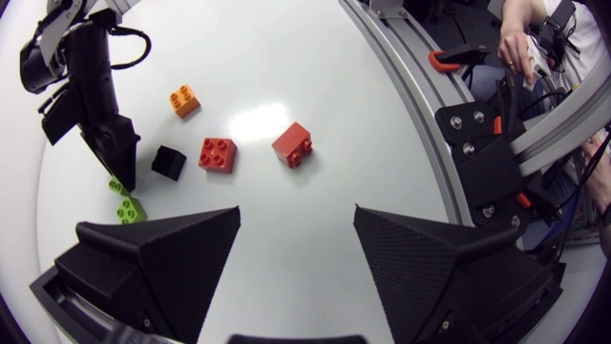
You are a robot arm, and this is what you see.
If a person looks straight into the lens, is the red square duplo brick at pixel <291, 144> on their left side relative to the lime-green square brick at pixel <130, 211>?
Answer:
Yes
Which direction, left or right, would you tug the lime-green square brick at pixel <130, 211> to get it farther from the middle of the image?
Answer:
Left
